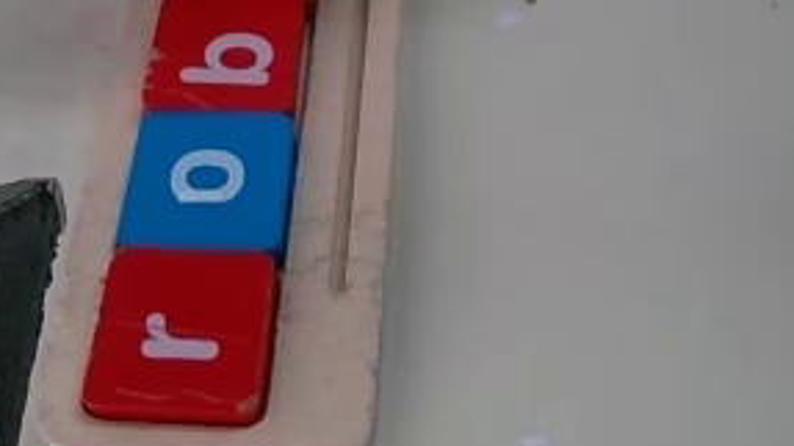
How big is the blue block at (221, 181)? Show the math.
True size ≈ 3.1 cm
Edge pixels: (132, 176), (292, 186)
Size in the image = sqrt((292 - 132)^2 + (186 - 176)^2) = 160 px
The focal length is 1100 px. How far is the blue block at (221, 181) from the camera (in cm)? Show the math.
Depth = focal length * true size / size in the image = 1100 * 3.1 / 160 = 21.3 cm
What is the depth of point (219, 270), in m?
0.20
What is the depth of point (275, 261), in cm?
19.8
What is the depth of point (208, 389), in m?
0.18
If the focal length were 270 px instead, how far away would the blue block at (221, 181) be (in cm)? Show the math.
Depth = focal length * true size / size in the image = 270 * 3.1 / 160 = 5.2 cm
